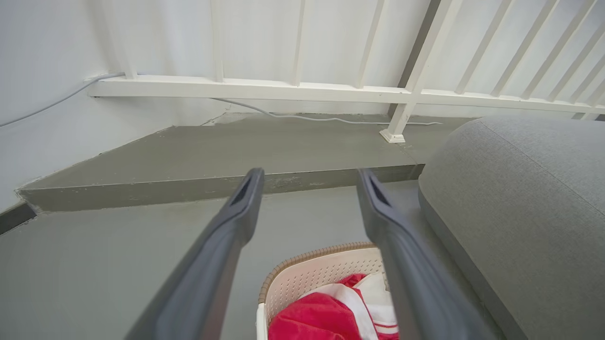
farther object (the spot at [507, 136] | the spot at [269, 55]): the spot at [269, 55]
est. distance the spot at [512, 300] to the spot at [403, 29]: 35.5 in
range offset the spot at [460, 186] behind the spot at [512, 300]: 4.1 in
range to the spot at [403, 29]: 34.5 in
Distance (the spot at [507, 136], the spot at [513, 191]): 4.4 in
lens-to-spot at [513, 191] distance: 15.1 in
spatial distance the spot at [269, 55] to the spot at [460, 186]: 27.3 in
